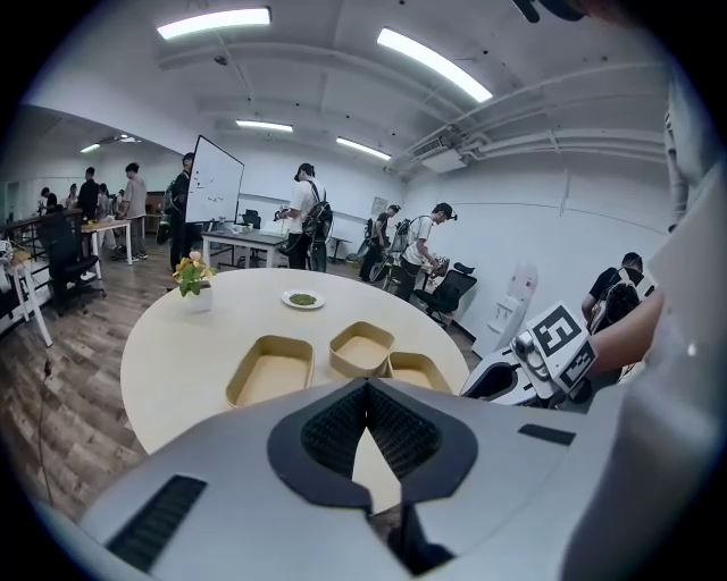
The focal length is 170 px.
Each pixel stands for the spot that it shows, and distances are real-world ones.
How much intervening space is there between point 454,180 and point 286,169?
4003mm

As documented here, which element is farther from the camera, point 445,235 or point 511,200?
point 445,235

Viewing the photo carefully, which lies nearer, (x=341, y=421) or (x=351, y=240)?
(x=341, y=421)

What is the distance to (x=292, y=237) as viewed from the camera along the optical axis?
5.942ft

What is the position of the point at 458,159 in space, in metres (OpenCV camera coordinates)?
(1.698, -2.410, 2.384)

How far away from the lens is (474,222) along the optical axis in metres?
2.452

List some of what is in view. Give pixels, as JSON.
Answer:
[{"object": "whiteboard", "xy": [210, 183]}]

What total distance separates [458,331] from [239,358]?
2900 mm

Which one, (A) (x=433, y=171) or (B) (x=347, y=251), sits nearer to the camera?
(A) (x=433, y=171)

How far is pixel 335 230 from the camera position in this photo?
463.6 centimetres

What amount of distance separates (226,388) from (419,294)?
2459 mm

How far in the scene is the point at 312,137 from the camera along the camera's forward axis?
3279 mm

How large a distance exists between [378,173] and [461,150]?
2.676m

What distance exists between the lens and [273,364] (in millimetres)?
295

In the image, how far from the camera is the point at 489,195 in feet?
7.166

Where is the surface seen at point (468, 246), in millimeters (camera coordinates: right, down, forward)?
(1742, -780, 2543)

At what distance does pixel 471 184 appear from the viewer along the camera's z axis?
2.497 m

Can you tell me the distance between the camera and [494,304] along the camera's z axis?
2027mm
